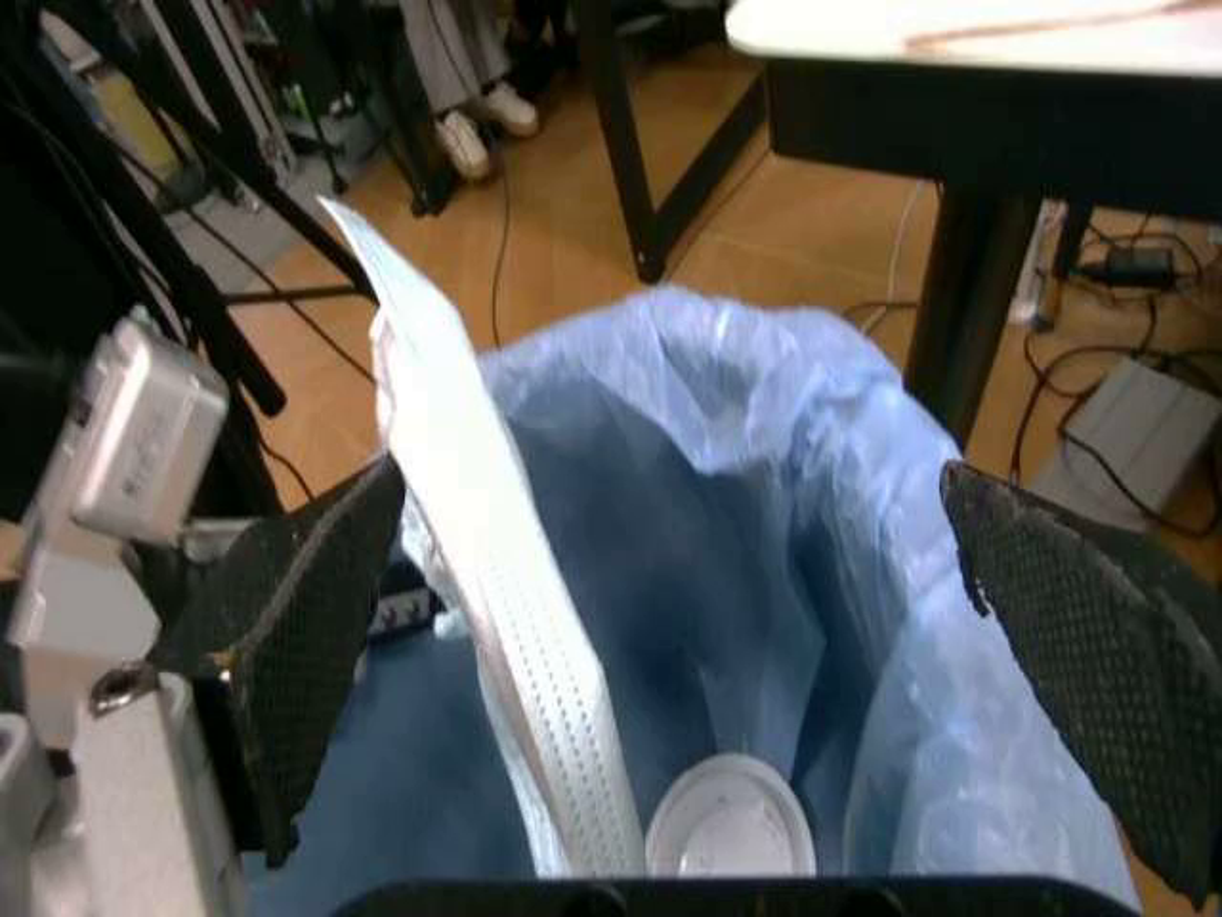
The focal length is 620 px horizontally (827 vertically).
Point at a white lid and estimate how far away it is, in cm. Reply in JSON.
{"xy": [736, 826], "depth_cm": 31.3}
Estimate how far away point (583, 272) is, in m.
1.56
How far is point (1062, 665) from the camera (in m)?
0.08
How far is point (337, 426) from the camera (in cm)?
154.8
